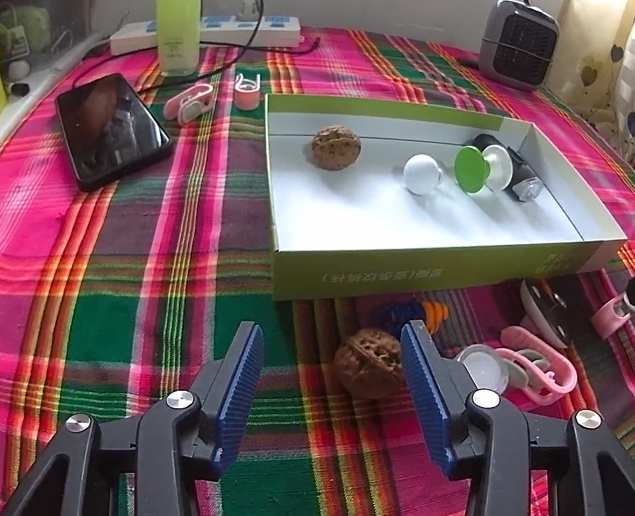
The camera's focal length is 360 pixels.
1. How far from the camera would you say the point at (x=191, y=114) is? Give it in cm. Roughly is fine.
26cm.
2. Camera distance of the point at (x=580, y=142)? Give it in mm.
360mm.
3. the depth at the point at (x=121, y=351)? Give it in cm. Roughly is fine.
14cm.
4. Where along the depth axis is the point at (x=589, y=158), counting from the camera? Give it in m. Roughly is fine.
0.33m.
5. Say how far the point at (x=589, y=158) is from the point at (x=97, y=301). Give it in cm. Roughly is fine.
50cm.
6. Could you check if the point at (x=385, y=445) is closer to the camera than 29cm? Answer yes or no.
Yes.
